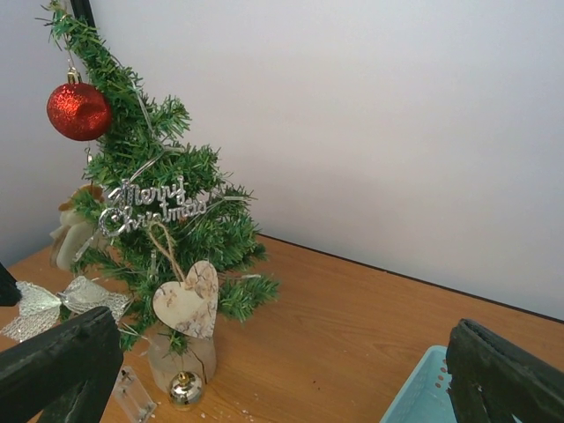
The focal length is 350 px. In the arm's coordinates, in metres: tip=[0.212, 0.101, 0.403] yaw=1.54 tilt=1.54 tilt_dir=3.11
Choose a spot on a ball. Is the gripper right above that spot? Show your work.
Ball: at (79, 112)
Going straight down, the gripper lands: below the image
Offset right in the image ≈ -0.172 m
Offset up in the image ≈ 0.215 m
Image right, in the arm's axes = (cos(yaw), sin(yaw)) = (cos(1.54), sin(1.54)) = (0.031, 1.000)
Image up, in the arm's axes = (-sin(yaw), cos(yaw)) = (-1.000, 0.031)
Move = offset right × image right + offset up × image up = -0.172 × (0.031, 1.000) + 0.215 × (-1.000, 0.031) = (-0.220, -0.165) m
Target = tip + move = (0.212, 0.101) + (-0.220, -0.165) = (-0.008, -0.064) m
Distance to move = √((-0.220)² + (-0.165)²) = 0.275 m
Lined up (within 0.02 m)? 0.275 ≥ 0.02, so no
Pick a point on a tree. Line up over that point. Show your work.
Tree: at (220, 235)
Going straight down, the gripper lands: below the image
Offset right in the image ≈ -0.067 m
Offset up in the image ≈ 0.229 m
Image right, in the arm's axes = (cos(yaw), sin(yaw)) = (cos(1.54), sin(1.54)) = (0.031, 1.000)
Image up, in the arm's axes = (-sin(yaw), cos(yaw)) = (-1.000, 0.031)
Move = offset right × image right + offset up × image up = -0.067 × (0.031, 1.000) + 0.229 × (-1.000, 0.031) = (-0.231, -0.060) m
Target = tip + move = (0.212, 0.101) + (-0.231, -0.060) = (-0.019, 0.041) m
Distance to move = √((-0.231)² + (-0.060)²) = 0.239 m
Lined up to begin with (within 0.02 m)? 0.239 ≥ 0.02, so no
